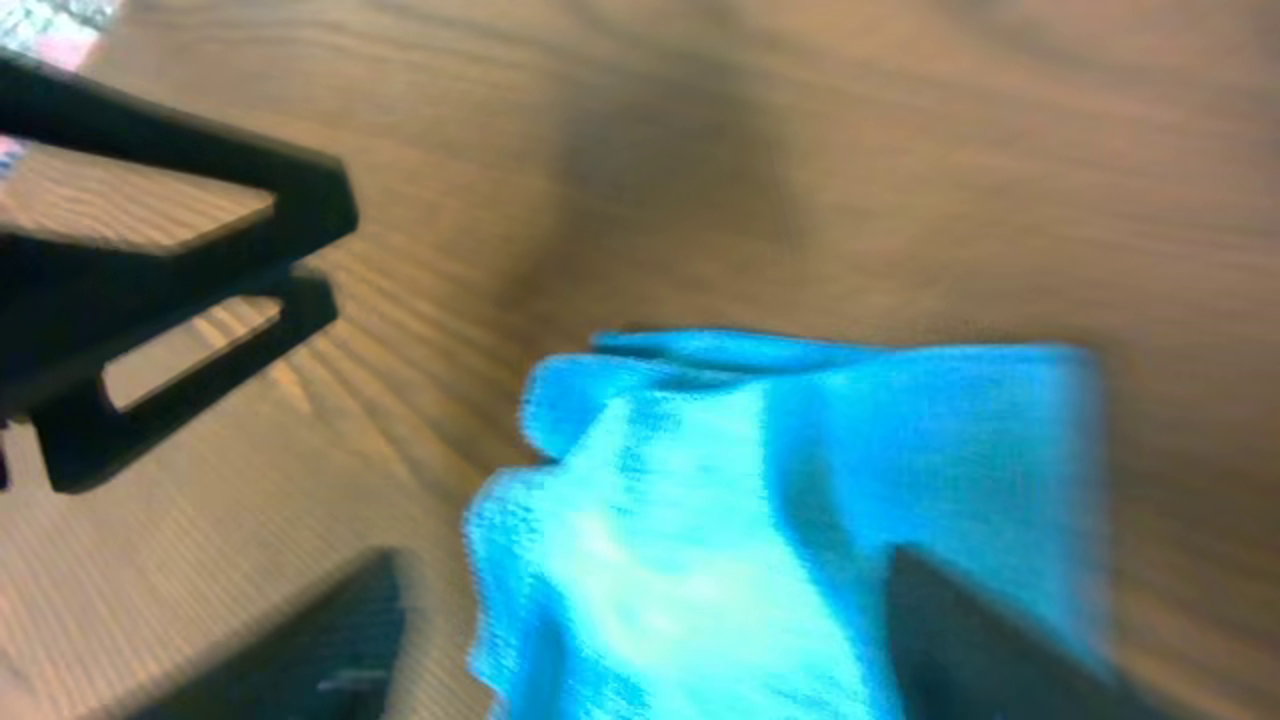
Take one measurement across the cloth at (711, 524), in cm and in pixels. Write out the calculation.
Real span ≈ 16.4 cm
Endpoints: (464, 522), (1070, 527)
Span in pixels = √((1070 - 464)² + (527 - 522)²) = 606 px
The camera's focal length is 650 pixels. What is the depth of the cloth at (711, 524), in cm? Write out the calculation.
Distance = focal length × real span / span in pixels = 650 × 16.4 / 606 = 17.6 cm
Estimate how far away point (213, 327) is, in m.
0.354
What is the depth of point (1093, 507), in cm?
16.9
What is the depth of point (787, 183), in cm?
23.9
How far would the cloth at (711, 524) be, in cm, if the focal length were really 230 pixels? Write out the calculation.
Distance = focal length × real span / span in pixels = 230 × 16.4 / 606 = 6.2 cm
